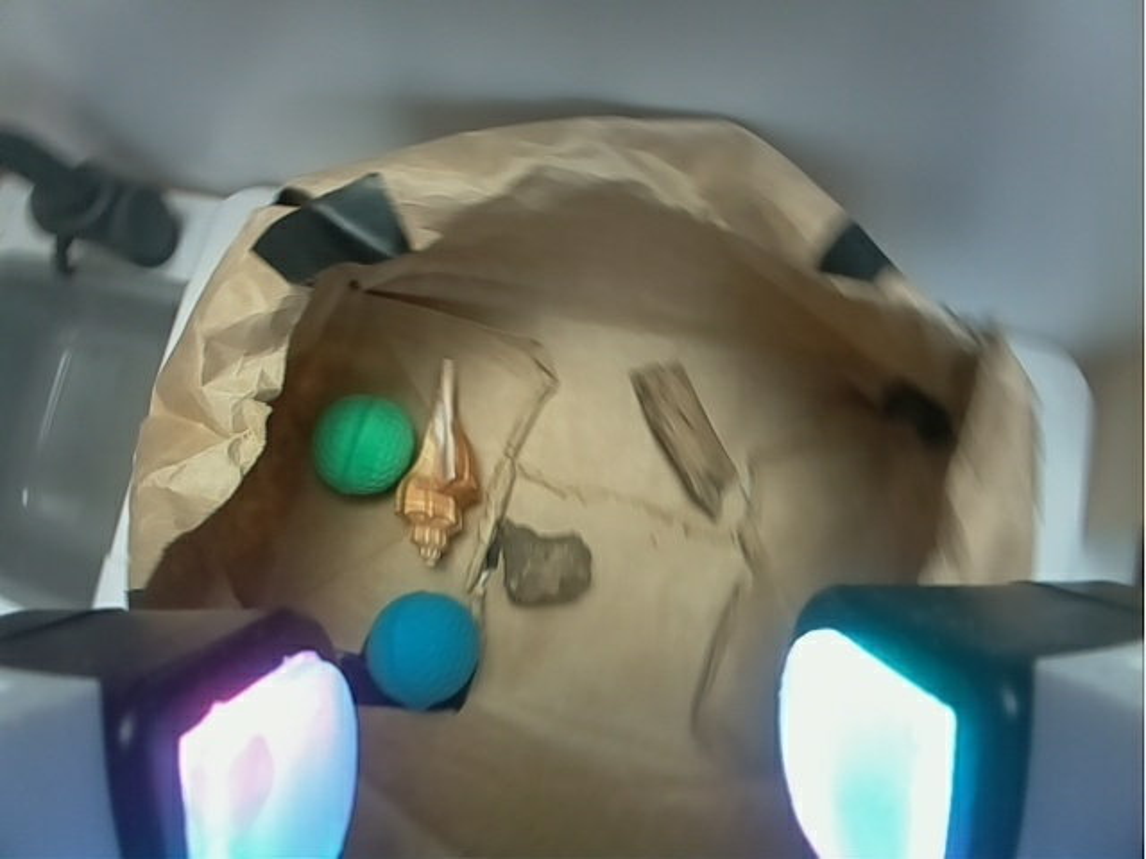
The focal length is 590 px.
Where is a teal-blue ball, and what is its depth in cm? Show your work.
Position in the image: (421, 648)
Edges: (399, 706), (447, 594)
Size in the image = √((447 - 399)² + (706 - 594)²) = 122 px
Actual size ≈ 4.3 cm
Distance = focal length · actual size / size in the image = 590 · 4.3 / 122 = 20.8 cm
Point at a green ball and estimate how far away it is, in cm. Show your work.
Position in the image: (366, 446)
Edges: (312, 446), (416, 446)
Size in the image = 416 - 312 = 104 px
Actual size ≈ 4.0 cm
Distance = focal length · actual size / size in the image = 590 · 4.0 / 104 = 22.7 cm
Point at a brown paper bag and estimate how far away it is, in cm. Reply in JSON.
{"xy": [217, 385], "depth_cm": 15.8}
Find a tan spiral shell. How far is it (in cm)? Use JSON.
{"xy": [441, 484], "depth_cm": 22.8}
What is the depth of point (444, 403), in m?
0.26
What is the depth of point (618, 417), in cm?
25.7
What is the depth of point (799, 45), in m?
0.15
